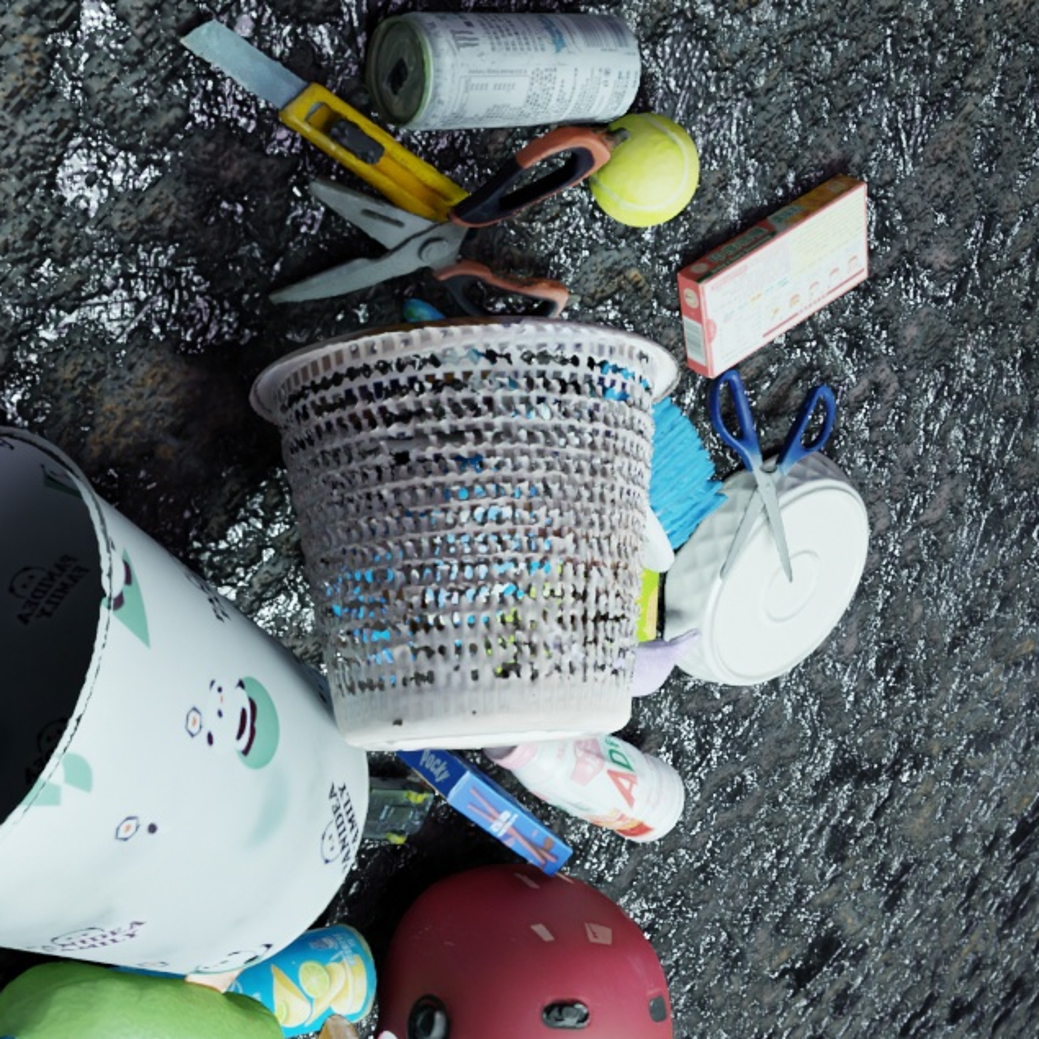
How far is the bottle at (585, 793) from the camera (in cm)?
112.9
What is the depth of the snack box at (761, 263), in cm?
102.9
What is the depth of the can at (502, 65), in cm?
79.9
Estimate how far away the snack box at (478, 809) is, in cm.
104.6
